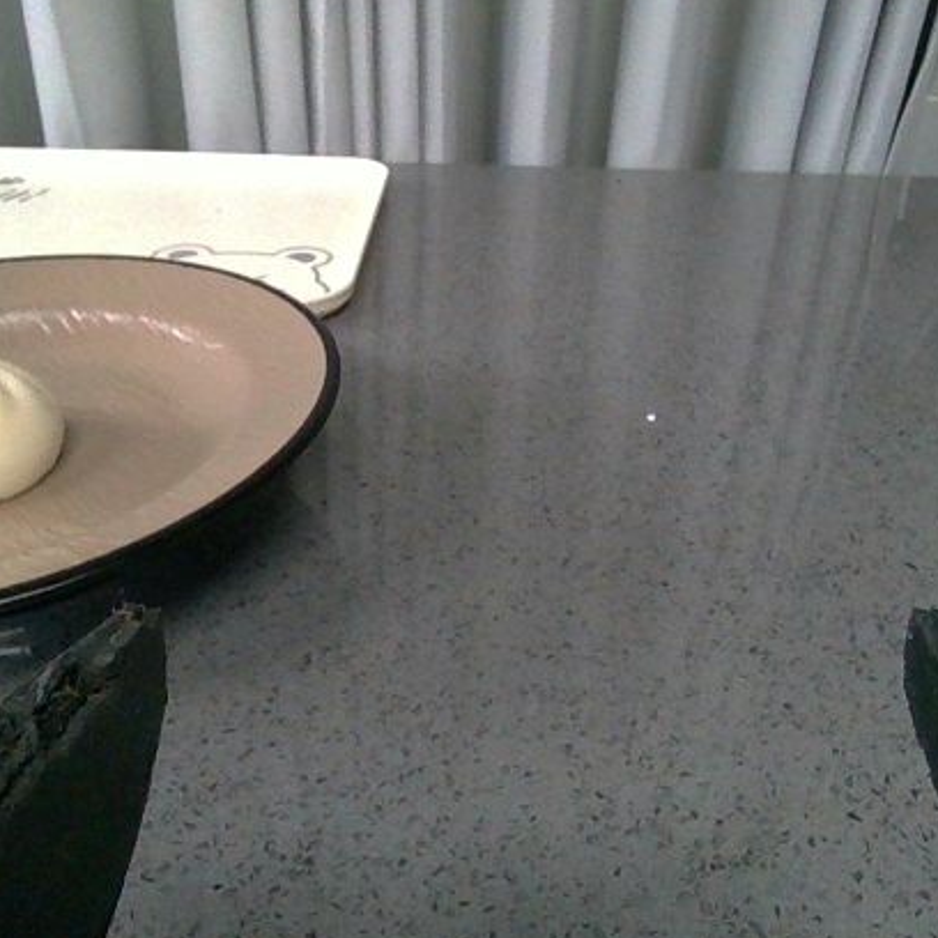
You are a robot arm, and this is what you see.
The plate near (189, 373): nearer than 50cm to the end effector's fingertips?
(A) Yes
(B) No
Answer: (A)
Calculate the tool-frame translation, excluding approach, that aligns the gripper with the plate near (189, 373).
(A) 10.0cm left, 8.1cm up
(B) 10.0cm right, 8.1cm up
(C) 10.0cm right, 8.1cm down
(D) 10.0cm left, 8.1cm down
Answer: (D)
